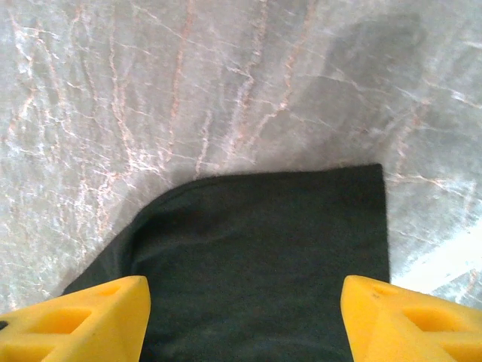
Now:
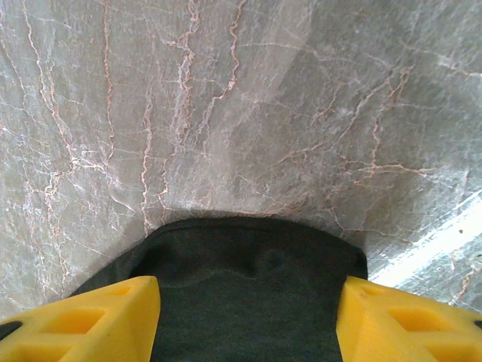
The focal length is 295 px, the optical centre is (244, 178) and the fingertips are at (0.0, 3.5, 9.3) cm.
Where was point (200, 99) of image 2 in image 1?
[255, 116]
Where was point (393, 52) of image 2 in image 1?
[417, 87]
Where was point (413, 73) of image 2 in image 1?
[432, 103]
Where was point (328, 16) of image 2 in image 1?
[367, 57]
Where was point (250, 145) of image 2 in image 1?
[294, 156]
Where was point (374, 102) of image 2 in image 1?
[401, 125]
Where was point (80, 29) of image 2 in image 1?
[157, 55]
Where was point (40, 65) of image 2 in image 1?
[116, 81]
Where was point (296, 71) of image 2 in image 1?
[338, 97]
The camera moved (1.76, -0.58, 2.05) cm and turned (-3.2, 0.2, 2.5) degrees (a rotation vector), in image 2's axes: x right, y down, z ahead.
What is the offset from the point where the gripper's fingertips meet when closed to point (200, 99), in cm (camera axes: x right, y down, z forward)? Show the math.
Same point in image 1: (255, 116)
Lens distortion: small
Corrected for the turn = (255, 116) rotated by (3.2, -0.2, -2.5) degrees = (251, 98)
Parallax in x = 251 - 200 = 51 px
Pixels from centre = 251 - 244 = 7 px
Depth = (focal length * move right - pixels from centre * move ahead) / parallax = (295 * 1.76 - 7 * 2.05) / 51 = (519.2 - 14.35) / 51 = 504.85 / 51 = 9.9 cm
Right of the camera = (x - centre x) * depth / focal length = (200 - 244) * 9.9 / 295 = -1.5 cm
Down from the camera = (y - centre y) * depth / focal length = (99 - 178) * 9.9 / 295 = -2.7 cm
Offset = (right, down, depth) - fingertips = (-1.5, -2.7, 9.9) - (0.0, 3.5, 9.3) = (-1.5, -6.2, 0.6) cm
Is that point where the fingertips would close? no
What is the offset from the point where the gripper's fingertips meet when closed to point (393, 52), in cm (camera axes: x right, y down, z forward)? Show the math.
Same point in image 1: (417, 87)
Lens distortion: small
Corrected for the turn = (417, 87) rotated by (3.2, -0.2, -2.5) degrees = (414, 61)
Parallax in x = 414 - 393 = 21 px
Pixels from centre = 414 - 244 = 170 px
Depth = (focal length * move right - pixels from centre * move ahead) / parallax = (295 * 1.76 - 170 * 2.05) / 21 = (519.2 - 348.5) / 21 = 170.7 / 21 = 8.1 cm
Right of the camera = (x - centre x) * depth / focal length = (393 - 244) * 8.1 / 295 = 4.1 cm
Down from the camera = (y - centre y) * depth / focal length = (52 - 178) * 8.1 / 295 = -3.5 cm
Offset = (right, down, depth) - fingertips = (4.1, -3.5, 8.1) - (0.0, 3.5, 9.3) = (4.1, -7.0, -1.2) cm
Is that point where the fingertips would close? no
